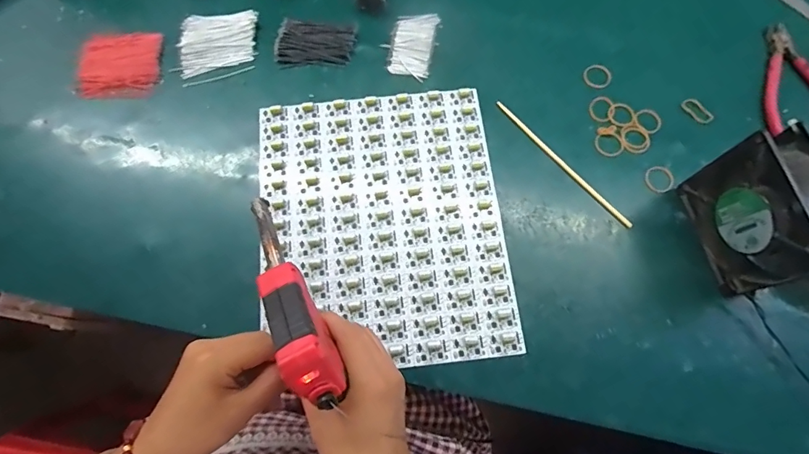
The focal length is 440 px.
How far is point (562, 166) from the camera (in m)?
0.48
